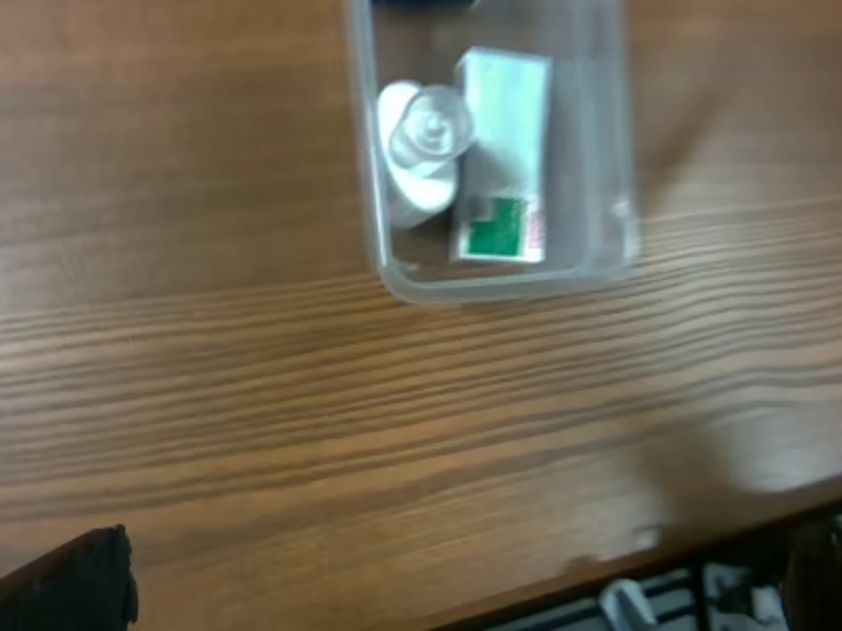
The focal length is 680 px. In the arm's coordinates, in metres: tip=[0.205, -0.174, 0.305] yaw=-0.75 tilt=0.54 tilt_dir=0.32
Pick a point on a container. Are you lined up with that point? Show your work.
Container: at (552, 17)
Where the gripper would land: (313, 384)
Offset right in the picture ≈ 0.147 m
Offset up in the picture ≈ 0.234 m
Picture right, in the arm's axes = (cos(yaw), sin(yaw)) = (cos(-0.75), sin(-0.75)) = (0.732, -0.682)
Picture up, in the arm's axes = (-sin(yaw), cos(yaw)) = (0.682, 0.732)
Move = offset right * picture right + offset up * picture up = 0.147 * (0.732, -0.682) + 0.234 * (0.682, 0.732) = (0.267, 0.071) m
New position = tip + move = (0.205, -0.174) + (0.267, 0.071) = (0.472, -0.103) m
Distance to move = sqrt(0.267^2 + 0.071^2) = 0.276 m
Lined up (within 0.02 m)? 0.276 >= 0.02, so no
